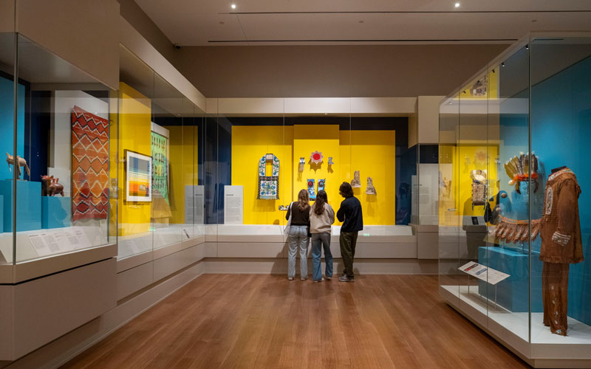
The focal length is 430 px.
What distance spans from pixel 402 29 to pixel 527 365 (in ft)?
20.8

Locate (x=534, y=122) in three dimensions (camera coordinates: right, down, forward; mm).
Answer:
(1932, -499, 3451)

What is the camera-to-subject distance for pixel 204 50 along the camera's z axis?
9078 mm

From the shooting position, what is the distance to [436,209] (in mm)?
7836

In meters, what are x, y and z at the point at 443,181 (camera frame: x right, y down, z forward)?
(1.99, -0.03, 5.75)

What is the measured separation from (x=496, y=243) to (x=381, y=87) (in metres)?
5.47

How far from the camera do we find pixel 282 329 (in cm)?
436

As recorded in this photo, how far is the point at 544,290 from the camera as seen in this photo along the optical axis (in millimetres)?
3482

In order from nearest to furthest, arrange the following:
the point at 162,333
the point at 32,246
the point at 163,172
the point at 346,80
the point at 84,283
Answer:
the point at 32,246 < the point at 84,283 < the point at 162,333 < the point at 163,172 < the point at 346,80

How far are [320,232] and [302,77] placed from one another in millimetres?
3599

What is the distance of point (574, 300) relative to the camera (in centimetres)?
354

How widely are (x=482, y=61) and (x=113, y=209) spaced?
790 centimetres

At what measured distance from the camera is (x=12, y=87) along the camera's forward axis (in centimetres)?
276

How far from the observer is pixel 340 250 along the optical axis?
23.6 feet

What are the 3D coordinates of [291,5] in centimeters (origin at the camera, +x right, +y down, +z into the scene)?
(-7, -291, 695)

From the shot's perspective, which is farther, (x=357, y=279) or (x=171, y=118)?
(x=357, y=279)

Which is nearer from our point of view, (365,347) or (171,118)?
(365,347)

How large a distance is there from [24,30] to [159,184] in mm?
3160

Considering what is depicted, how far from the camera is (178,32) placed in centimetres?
828

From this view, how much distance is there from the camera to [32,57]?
9.57 feet

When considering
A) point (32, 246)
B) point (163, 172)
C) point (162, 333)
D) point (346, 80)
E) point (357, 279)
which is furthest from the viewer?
point (346, 80)

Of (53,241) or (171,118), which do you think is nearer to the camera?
(53,241)

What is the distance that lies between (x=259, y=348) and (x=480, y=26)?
709cm
